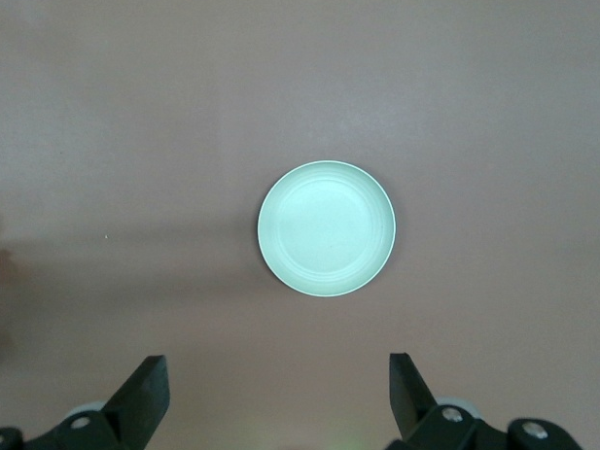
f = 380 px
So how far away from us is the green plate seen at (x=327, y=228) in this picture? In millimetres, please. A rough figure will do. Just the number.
626
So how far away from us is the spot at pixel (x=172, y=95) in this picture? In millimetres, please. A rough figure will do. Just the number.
597
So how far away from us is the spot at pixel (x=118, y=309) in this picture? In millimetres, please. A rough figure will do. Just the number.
650
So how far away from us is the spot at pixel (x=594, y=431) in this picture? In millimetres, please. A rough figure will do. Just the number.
695
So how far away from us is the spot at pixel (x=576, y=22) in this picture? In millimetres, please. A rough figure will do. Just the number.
584
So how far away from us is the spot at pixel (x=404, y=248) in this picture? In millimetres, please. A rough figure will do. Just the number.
638
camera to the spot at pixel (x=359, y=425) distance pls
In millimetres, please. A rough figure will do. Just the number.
688
